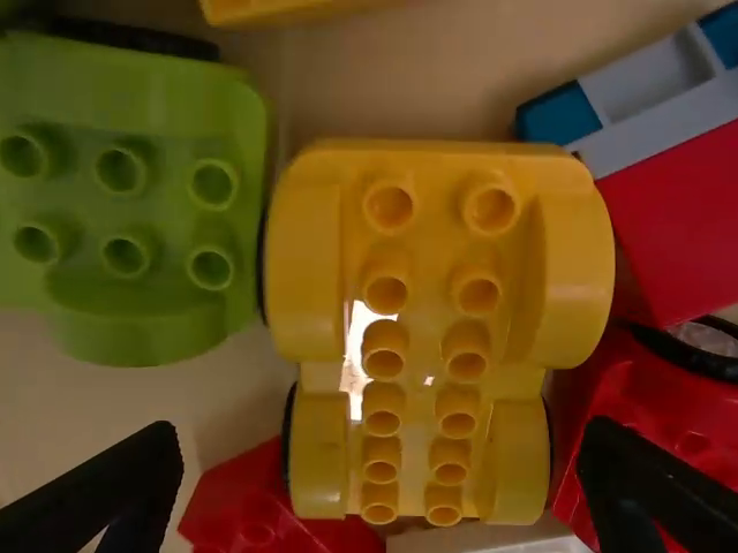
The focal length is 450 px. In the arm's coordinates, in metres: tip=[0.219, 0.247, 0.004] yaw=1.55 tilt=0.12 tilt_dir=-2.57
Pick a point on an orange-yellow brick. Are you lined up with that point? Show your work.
Orange-yellow brick: at (475, 241)
Where the gripper would land: (382, 431)
Offset right in the image ≈ 0.017 m
Offset up in the image ≈ 0.043 m
Image right, in the arm's axes = (cos(yaw), sin(yaw)) = (cos(1.55), sin(1.55)) = (0.021, 1.000)
Image up, in the arm's axes = (-sin(yaw), cos(yaw)) = (-1.000, 0.021)
Move = offset right × image right + offset up × image up = 0.017 × (0.021, 1.000) + 0.043 × (-1.000, 0.021) = (-0.043, 0.018) m
Goal = tip + move = (0.219, 0.247) + (-0.043, 0.018) = (0.176, 0.265) m
Length of the move = √((-0.043)² + 0.018²) = 0.047 m
Lined up (within 0.02 m)? 0.047 ≥ 0.02, so no
